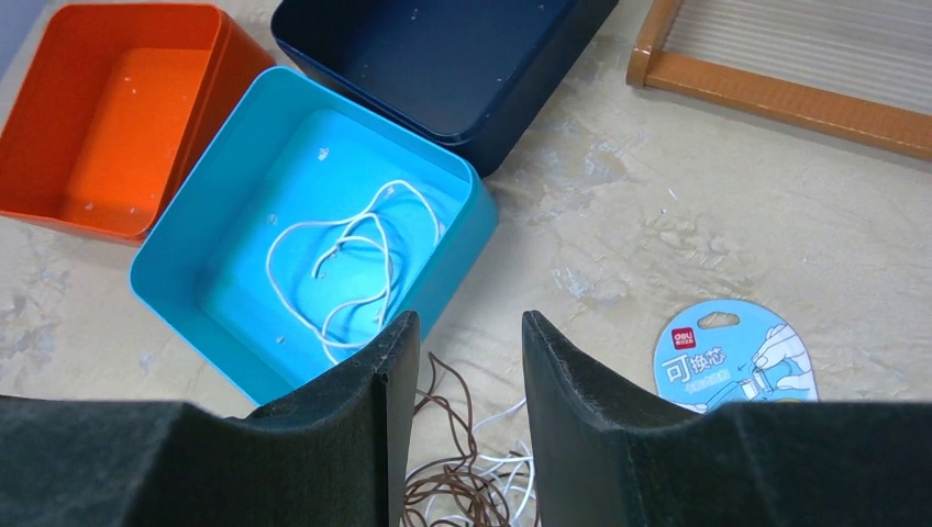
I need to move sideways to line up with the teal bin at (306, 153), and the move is 12.8cm to the left.
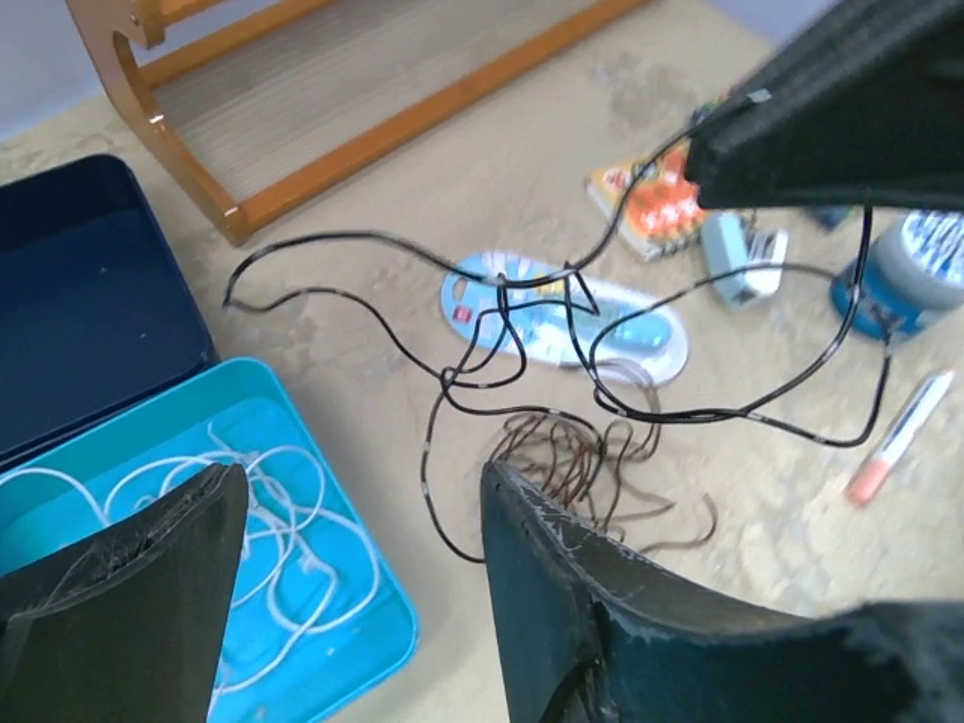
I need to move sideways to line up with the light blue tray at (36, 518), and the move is 20.0cm to the left.
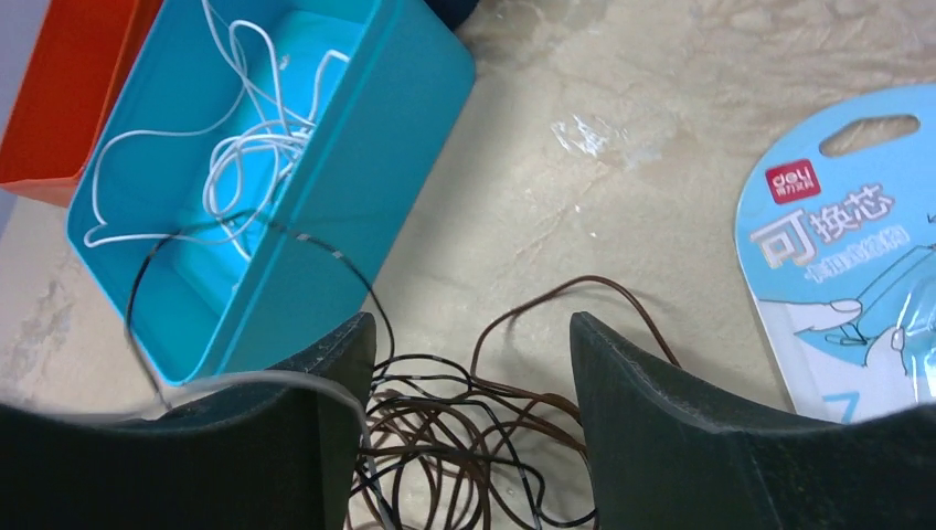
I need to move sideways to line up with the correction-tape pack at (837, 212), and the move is 10.3cm to the right.
